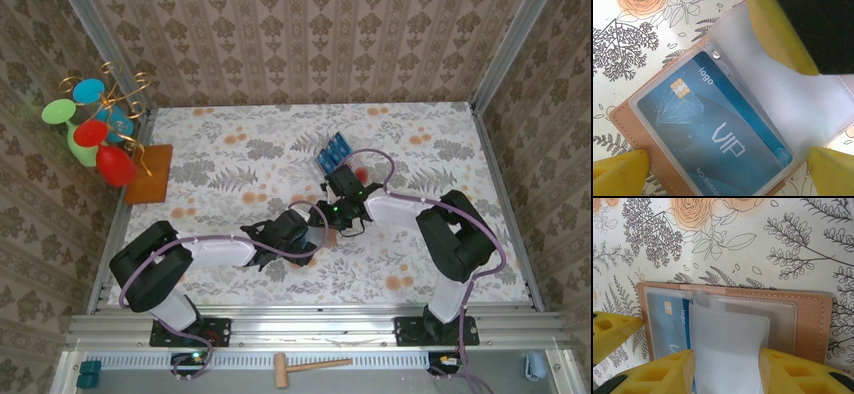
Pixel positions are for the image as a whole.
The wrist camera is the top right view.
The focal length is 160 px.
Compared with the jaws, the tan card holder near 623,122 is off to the left.
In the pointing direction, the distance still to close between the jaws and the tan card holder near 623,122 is 13 millimeters.
